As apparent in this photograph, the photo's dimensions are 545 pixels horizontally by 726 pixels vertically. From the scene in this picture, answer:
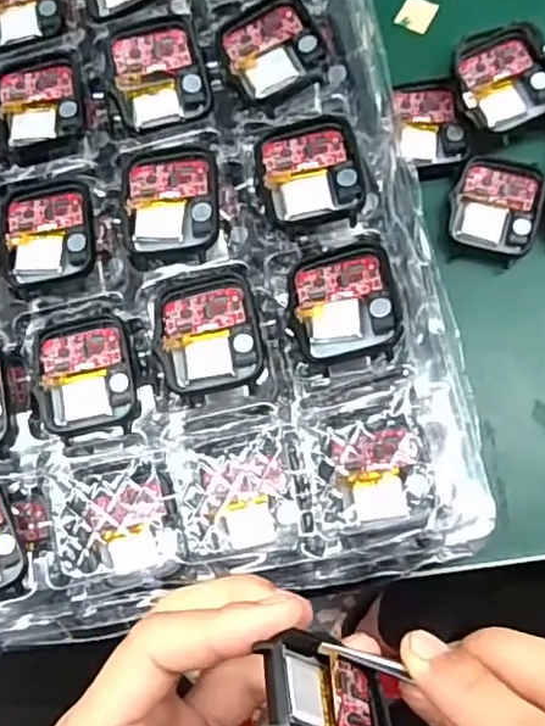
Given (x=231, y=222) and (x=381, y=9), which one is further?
(x=381, y=9)

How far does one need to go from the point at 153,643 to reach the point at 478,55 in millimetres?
284

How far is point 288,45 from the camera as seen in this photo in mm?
284

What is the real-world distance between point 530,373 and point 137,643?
212mm

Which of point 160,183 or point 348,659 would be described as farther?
point 160,183

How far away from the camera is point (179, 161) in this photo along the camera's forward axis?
0.271 meters

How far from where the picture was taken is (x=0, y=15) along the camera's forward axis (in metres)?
0.302

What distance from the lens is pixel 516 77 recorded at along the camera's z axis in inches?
12.88

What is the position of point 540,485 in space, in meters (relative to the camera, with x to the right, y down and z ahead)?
(0.114, 0.055, 0.308)

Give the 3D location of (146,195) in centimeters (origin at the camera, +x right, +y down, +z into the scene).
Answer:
(-5.0, -6.4, 26.8)

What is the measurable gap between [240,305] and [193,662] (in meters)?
0.128

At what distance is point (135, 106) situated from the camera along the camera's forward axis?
0.909ft

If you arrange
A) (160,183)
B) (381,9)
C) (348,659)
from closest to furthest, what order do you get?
(348,659) < (160,183) < (381,9)

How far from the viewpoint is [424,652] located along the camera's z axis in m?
0.198

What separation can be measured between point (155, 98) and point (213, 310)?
0.091 metres

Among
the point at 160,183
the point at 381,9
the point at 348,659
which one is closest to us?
the point at 348,659

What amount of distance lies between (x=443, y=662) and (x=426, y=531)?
2.40 inches

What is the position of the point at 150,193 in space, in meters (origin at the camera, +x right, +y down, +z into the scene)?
(-0.049, -0.065, 0.269)

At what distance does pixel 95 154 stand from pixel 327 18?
106 mm

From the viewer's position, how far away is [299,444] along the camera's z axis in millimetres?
253

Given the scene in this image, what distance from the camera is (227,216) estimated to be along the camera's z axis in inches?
10.94

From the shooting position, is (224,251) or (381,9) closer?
(224,251)

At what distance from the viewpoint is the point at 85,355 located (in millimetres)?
256
